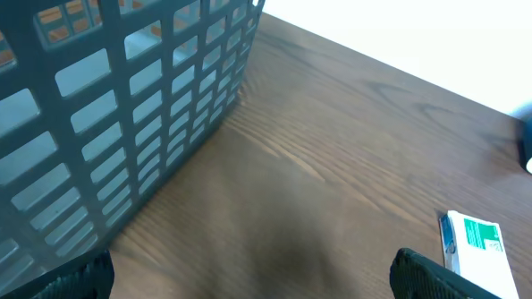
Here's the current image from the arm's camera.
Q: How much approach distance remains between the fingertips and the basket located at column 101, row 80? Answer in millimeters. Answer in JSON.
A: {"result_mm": 64}
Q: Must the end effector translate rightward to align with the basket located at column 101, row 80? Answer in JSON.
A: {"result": false}
